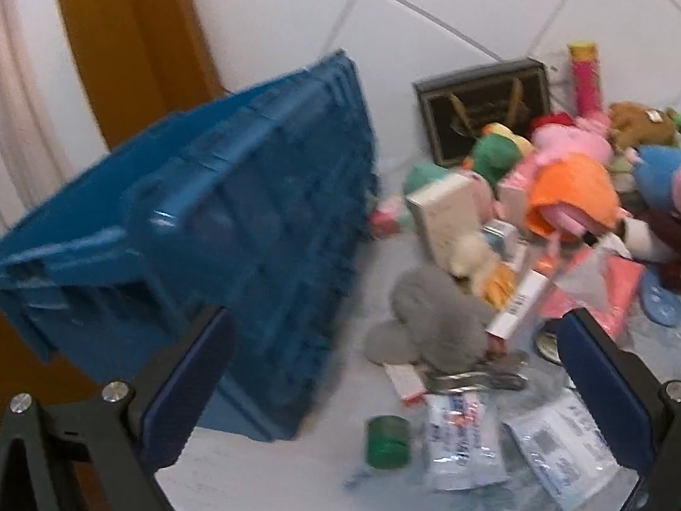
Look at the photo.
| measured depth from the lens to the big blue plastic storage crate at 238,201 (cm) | 27.1 |
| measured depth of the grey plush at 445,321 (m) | 0.368 |
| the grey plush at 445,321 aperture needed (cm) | 7.6 |
